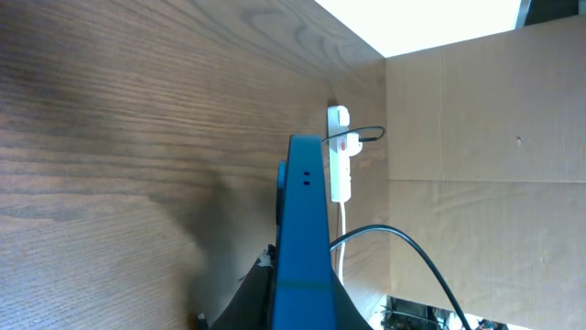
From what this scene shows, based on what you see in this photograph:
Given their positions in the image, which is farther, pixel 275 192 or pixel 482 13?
pixel 482 13

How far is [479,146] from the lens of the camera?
84.9cm

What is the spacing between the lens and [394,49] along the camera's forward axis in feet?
3.018

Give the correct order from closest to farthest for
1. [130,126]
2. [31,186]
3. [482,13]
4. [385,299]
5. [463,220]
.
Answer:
[31,186]
[130,126]
[482,13]
[463,220]
[385,299]

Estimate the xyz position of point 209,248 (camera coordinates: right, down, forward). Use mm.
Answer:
(-107, 104, 369)

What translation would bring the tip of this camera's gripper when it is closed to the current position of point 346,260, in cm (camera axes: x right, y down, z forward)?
(12.5, 19.8, 62.8)

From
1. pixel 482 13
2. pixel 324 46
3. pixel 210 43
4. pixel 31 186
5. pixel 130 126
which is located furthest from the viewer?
pixel 482 13

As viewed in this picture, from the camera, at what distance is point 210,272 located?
370mm

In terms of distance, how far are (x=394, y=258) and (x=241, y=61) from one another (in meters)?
0.865

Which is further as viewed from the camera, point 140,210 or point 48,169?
point 140,210

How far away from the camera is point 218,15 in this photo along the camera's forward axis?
1.264ft

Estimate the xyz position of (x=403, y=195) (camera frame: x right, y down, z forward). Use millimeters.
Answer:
(358, 101, 987)

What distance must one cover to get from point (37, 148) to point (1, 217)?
0.054 meters

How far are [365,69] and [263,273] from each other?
850 mm

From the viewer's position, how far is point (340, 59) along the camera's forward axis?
27.70 inches

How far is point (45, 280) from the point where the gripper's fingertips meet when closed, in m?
0.245

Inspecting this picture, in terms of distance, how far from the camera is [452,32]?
31.37 inches

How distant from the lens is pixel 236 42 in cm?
41.3

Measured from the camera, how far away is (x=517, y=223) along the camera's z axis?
81.1cm

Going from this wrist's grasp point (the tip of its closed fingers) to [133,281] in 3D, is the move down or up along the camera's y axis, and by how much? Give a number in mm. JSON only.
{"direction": "down", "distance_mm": 80}

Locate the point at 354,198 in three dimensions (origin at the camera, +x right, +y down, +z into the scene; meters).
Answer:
(0.153, 0.085, 0.767)

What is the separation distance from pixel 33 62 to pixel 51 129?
5.2 centimetres

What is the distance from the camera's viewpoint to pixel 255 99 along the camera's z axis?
44.6 cm

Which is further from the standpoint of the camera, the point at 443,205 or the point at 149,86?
the point at 443,205

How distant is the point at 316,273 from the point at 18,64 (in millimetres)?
278

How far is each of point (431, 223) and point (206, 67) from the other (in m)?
0.847

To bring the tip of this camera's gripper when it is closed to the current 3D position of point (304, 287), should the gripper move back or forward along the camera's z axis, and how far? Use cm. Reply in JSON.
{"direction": "back", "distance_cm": 2.9}
